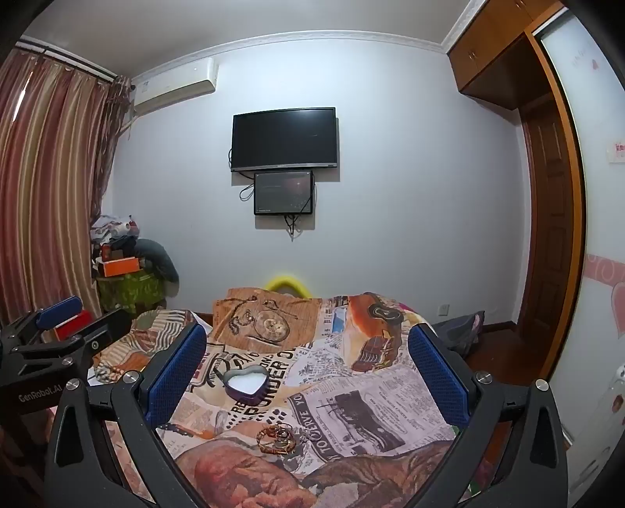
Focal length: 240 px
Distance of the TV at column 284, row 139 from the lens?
1.49 meters
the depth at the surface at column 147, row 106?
1.52 meters
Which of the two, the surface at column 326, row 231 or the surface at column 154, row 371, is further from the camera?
The surface at column 326, row 231
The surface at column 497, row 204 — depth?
1.45 meters
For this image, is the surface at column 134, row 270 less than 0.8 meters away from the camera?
No
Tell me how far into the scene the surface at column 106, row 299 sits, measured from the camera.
1.38 meters
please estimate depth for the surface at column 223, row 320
0.79 meters
